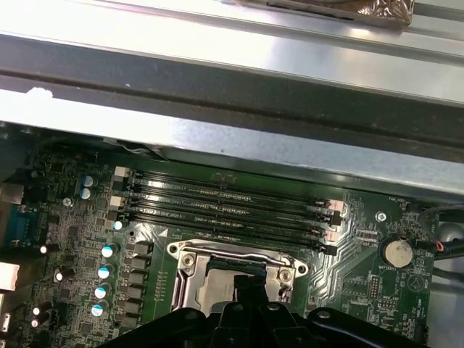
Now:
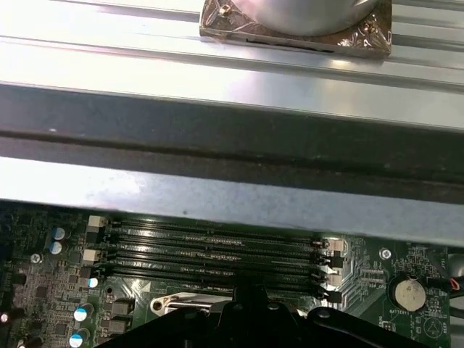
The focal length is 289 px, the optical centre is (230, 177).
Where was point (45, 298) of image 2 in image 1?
[76, 236]
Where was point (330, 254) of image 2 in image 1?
[331, 214]
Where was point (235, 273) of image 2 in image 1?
[244, 225]
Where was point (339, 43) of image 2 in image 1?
[359, 11]
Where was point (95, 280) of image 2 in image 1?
[119, 223]
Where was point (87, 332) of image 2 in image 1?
[112, 267]
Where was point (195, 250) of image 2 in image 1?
[208, 203]
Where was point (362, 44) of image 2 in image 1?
[383, 13]
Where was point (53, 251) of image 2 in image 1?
[83, 196]
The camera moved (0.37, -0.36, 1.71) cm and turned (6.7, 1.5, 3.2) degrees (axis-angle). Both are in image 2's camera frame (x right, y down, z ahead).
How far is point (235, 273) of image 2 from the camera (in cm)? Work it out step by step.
In image 1: (244, 225)
Lens distortion: small
Corrected for the turn = (244, 225) rotated by (-6.7, -1.5, -3.2) degrees = (240, 260)
Disparity in y = 260 − 273 = -13 px
Pixels from centre = 260 − 177 = 83 px
Depth = (focal length × move down − pixels from centre × move ahead) ÷ disparity = (289 × (-0.36) − 83 × 1.71) ÷ (-13) = (-104.04 − 141.93) ÷ (-13) = -245.97 ÷ (-13) = 18.9 cm
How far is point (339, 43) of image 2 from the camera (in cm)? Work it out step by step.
In image 1: (359, 11)
Lens distortion: small
Corrected for the turn = (359, 11) rotated by (-6.7, -1.5, -3.2) degrees = (335, 49)
Disparity in y = 49 − 43 = 6 px, too small to triangulate
Estimated depth ≈ 22.9 cm
